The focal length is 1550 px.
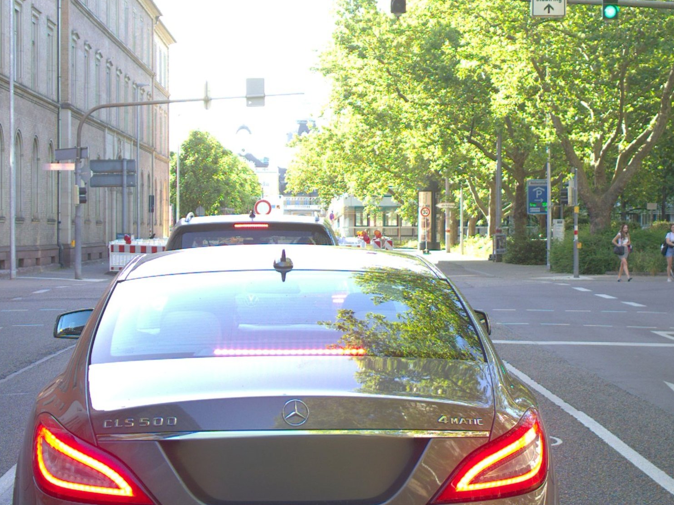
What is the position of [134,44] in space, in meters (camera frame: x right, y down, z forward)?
(-9.38, -9.57, 71.70)

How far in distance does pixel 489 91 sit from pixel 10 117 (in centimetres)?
2588

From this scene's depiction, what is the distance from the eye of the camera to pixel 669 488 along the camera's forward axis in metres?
9.24

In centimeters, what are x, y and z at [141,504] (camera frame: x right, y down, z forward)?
(-57, 73, 454)

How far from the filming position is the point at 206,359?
5163 millimetres

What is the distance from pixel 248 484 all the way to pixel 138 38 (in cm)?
7037

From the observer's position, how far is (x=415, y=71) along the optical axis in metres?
70.8

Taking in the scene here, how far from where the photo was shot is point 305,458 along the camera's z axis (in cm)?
457

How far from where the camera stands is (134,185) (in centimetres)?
7328

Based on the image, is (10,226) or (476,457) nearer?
(476,457)

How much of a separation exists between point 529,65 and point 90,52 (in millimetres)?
17120

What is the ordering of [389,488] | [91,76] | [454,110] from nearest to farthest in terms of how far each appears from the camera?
[389,488] → [91,76] → [454,110]

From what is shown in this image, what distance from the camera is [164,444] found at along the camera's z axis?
14.9ft

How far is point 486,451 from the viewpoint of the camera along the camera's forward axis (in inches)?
181

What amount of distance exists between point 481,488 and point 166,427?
96cm

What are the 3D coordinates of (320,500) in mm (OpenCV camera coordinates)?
(-49, 730, 4597)

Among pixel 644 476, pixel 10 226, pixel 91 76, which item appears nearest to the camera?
pixel 644 476

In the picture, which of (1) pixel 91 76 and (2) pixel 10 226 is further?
(1) pixel 91 76

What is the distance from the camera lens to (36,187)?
4984 cm

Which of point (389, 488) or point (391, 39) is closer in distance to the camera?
point (389, 488)

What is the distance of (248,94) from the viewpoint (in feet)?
157

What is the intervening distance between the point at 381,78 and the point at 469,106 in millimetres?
6099

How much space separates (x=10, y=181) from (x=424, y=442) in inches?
1672
